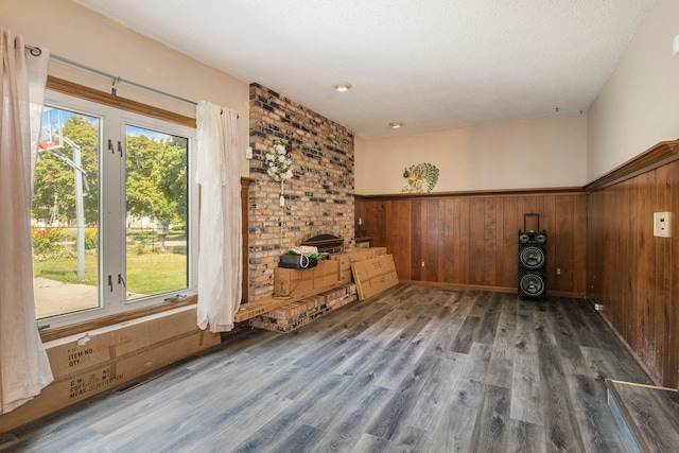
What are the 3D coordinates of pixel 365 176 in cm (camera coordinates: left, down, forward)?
(-55, -105, 718)

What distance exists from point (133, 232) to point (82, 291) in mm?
586

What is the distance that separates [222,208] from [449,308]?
338 cm

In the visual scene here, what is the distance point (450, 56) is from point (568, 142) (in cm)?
332

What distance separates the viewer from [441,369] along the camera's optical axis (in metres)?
2.89

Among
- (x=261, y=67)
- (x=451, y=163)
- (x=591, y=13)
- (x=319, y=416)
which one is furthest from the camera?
(x=451, y=163)

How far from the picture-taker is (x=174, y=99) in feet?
10.6

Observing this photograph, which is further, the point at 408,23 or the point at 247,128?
the point at 247,128

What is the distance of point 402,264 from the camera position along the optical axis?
682 cm

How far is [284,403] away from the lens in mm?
2373

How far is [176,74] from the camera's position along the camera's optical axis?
10.6 feet

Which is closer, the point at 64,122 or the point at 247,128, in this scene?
the point at 64,122

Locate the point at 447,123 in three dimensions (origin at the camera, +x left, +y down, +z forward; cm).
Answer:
(-185, -177, 588)

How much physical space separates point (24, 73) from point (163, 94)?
43.2 inches

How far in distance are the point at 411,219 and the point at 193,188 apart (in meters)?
4.36

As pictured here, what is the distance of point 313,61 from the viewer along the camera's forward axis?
350cm

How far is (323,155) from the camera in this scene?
215 inches

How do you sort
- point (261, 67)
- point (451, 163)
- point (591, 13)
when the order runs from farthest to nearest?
point (451, 163)
point (261, 67)
point (591, 13)

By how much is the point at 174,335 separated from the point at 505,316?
12.8 feet

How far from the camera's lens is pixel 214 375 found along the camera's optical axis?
282cm

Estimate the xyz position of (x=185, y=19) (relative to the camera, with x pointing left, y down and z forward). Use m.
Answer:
(1.24, -1.66, 2.75)

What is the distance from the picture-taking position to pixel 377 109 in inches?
201
